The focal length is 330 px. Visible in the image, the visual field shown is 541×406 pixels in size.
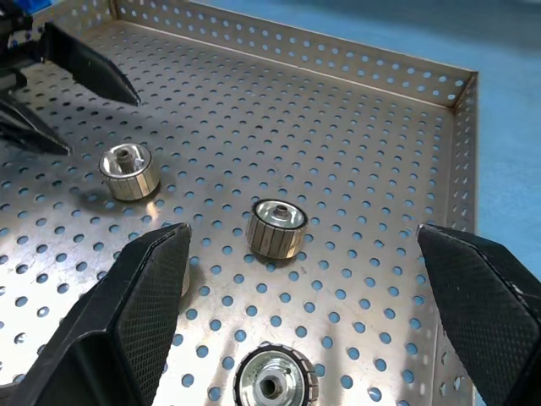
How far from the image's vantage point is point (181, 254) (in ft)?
0.31

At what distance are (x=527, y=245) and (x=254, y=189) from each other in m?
0.20

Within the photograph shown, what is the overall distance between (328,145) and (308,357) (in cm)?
16.6

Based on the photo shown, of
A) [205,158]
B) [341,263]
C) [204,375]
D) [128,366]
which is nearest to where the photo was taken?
[128,366]

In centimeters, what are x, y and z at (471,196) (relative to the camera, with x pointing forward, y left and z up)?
(21.1, -13.4, 0.4)

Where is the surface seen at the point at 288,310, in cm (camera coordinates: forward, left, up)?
(18.9, -1.4, -6.1)

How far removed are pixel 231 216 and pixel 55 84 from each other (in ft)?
0.73

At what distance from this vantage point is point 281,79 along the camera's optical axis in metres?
0.33

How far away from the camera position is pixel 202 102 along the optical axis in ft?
0.99

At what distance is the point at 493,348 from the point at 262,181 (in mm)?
192

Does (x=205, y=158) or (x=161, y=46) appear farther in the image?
(x=161, y=46)

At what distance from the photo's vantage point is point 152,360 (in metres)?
0.07

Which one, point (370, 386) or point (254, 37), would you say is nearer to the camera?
point (370, 386)

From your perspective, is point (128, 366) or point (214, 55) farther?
point (214, 55)

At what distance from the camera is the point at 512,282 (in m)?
0.06

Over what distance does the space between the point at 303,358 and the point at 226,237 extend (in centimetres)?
8.9

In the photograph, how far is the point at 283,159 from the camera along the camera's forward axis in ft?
0.86

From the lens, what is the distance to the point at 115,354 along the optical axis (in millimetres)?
58

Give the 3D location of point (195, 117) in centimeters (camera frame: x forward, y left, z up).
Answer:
(28.9, 5.9, 7.5)

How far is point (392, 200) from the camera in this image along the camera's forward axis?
0.24 m

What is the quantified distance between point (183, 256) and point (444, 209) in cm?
21.2

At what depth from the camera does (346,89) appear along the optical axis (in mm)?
328

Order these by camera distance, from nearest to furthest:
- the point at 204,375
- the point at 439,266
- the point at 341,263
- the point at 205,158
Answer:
the point at 439,266 → the point at 204,375 → the point at 341,263 → the point at 205,158
